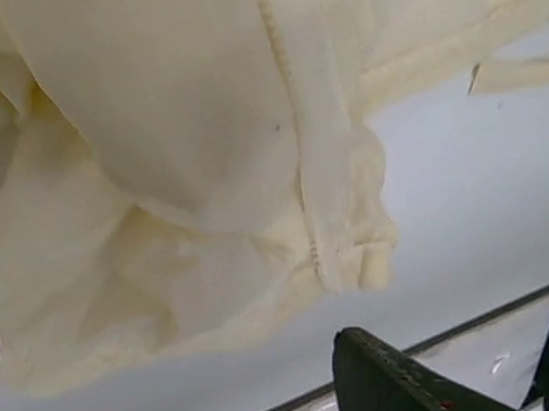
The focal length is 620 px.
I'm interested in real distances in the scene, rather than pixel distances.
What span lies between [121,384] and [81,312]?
0.05m

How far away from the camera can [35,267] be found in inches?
7.93

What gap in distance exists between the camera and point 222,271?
9.49 inches

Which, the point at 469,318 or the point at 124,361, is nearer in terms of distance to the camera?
the point at 124,361

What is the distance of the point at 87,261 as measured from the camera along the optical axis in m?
0.21

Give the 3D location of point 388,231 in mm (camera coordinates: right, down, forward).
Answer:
(53, 13, 306)

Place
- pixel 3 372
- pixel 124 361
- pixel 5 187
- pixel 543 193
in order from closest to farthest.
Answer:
pixel 5 187 → pixel 3 372 → pixel 124 361 → pixel 543 193

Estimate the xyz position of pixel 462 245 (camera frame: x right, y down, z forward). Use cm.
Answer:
(9.8, 2.2, 34.5)

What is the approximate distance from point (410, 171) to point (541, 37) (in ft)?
0.28

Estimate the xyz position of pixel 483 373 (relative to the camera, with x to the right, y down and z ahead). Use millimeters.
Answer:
(133, 109, 410)

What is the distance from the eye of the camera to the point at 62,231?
0.654 ft

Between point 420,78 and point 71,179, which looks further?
point 420,78

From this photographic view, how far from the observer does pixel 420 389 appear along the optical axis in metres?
0.10

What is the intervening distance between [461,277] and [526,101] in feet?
0.32

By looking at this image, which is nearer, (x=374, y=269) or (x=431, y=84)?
(x=431, y=84)

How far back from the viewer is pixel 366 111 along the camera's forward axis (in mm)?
265

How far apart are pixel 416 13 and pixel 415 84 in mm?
30

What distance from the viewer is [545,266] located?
15.79 inches

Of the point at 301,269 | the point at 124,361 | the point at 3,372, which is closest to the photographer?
the point at 3,372

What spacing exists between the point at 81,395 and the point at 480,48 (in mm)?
225

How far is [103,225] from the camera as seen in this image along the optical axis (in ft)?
0.67

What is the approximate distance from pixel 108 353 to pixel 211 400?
0.07m

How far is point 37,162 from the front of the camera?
0.626ft
